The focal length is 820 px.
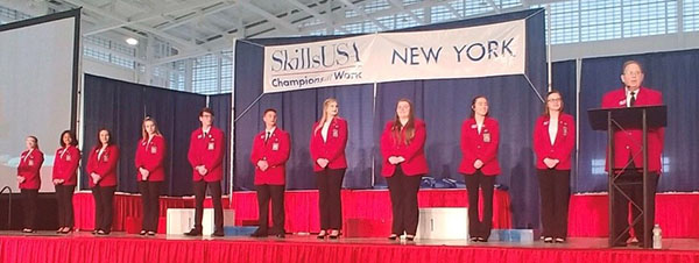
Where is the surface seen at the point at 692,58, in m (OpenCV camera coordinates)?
(3.36, -0.71, 8.05)

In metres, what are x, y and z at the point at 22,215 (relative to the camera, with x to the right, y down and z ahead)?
(-3.72, 0.96, 9.37)

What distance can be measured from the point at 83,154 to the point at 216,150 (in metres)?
3.78

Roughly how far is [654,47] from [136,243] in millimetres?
8094

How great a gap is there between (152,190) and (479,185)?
2.92 meters

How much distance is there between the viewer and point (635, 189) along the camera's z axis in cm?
527

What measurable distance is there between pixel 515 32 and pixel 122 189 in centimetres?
567

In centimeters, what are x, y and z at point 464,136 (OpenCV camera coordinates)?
(85, 4, 612)

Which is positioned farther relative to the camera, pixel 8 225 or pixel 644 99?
pixel 8 225

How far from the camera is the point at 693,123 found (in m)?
8.04

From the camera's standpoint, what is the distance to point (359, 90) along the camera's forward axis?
28.8 ft

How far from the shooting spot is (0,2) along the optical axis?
12086 mm

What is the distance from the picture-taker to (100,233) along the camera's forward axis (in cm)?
750

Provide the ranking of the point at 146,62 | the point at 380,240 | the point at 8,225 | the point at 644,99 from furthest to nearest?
the point at 146,62 → the point at 8,225 → the point at 380,240 → the point at 644,99

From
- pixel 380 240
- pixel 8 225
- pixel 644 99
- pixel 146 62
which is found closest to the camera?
pixel 644 99

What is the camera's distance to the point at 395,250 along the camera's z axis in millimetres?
5207

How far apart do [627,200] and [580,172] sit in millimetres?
3175

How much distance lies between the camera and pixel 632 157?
17.1 feet

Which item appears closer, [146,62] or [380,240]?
[380,240]

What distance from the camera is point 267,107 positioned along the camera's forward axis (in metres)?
8.99

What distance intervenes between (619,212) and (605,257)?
0.75 meters

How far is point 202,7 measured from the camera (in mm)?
13109
